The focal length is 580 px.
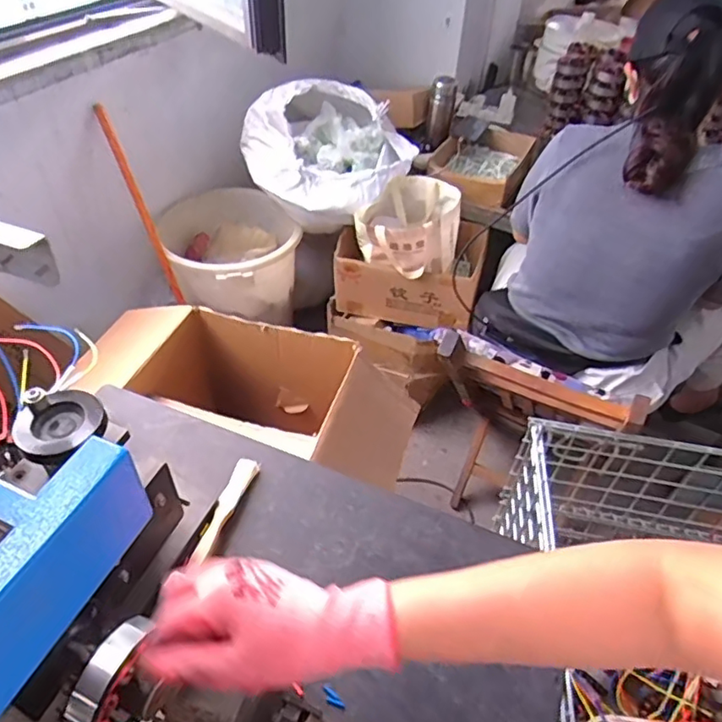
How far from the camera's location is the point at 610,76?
149.8cm

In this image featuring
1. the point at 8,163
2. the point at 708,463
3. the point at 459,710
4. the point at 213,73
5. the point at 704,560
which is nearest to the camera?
the point at 704,560

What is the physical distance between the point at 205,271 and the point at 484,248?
0.697 m

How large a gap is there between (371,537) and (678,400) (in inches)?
45.14

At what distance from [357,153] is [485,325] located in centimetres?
59.5

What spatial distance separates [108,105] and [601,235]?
1150mm

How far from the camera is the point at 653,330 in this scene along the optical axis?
1.052 metres

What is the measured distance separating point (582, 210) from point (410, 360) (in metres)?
0.619

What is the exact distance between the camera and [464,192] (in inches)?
56.80

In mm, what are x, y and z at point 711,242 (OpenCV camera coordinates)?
(564, -192, 946)

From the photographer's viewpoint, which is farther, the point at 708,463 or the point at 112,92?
the point at 112,92

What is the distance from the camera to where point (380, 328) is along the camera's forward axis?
1545 millimetres

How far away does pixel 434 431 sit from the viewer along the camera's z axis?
163.9 cm

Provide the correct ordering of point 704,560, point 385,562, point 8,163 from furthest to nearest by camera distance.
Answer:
point 8,163 → point 385,562 → point 704,560

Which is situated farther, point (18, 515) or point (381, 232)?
point (381, 232)

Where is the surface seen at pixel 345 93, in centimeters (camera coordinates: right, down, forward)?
(-4.0, -67.3, 143.1)

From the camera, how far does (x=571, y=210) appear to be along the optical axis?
1030 mm

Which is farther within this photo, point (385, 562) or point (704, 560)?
point (385, 562)

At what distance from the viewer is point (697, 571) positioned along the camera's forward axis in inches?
13.65

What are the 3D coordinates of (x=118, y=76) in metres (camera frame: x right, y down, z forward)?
(-0.574, -0.674, 1.330)

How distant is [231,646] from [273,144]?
1.301 meters

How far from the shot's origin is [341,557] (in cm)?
57.7

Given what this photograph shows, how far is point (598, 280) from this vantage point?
1.040m
